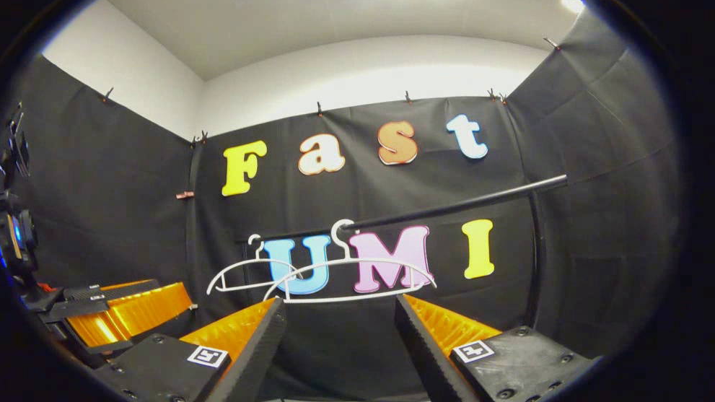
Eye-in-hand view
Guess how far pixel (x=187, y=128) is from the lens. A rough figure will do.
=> Approximately 152 cm
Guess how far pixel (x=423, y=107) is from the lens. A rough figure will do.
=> Approximately 111 cm
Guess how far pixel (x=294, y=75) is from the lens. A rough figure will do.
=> Approximately 165 cm
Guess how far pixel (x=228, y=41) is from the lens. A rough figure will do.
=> Approximately 138 cm
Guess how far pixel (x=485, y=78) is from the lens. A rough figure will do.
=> Approximately 151 cm
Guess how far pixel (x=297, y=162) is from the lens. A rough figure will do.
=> Approximately 107 cm
